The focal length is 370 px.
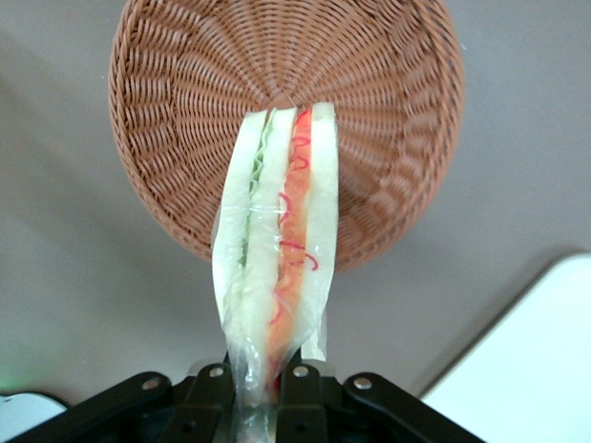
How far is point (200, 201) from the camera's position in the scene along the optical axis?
36.6 centimetres

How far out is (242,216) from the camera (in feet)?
0.52

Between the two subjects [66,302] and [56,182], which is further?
[66,302]

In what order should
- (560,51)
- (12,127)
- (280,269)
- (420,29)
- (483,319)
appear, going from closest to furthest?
(280,269) < (420,29) < (560,51) < (483,319) < (12,127)

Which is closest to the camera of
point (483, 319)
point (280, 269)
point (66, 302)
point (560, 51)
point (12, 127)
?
point (280, 269)

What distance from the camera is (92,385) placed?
48.9cm

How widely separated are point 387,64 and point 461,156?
4.18 inches

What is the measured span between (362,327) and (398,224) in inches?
5.89

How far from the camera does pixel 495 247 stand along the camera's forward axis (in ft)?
1.16

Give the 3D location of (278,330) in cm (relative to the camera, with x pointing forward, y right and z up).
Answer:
(13.3, -0.6, -3.9)

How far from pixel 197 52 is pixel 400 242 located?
0.26 metres

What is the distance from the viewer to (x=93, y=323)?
46.0 cm

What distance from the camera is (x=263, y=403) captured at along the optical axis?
12.4cm

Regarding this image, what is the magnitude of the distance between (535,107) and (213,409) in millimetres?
349

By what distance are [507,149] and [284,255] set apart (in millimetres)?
276

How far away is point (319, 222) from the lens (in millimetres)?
153

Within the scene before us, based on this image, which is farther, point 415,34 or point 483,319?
point 483,319

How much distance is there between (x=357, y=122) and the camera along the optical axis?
325 millimetres

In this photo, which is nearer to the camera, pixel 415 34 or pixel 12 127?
pixel 415 34

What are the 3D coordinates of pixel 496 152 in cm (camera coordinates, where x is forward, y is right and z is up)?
(33.0, 18.1, 6.2)

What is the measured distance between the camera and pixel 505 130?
32.4cm

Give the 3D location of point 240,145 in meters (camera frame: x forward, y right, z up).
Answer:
(0.184, -0.028, 0.038)

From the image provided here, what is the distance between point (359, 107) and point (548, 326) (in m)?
0.28
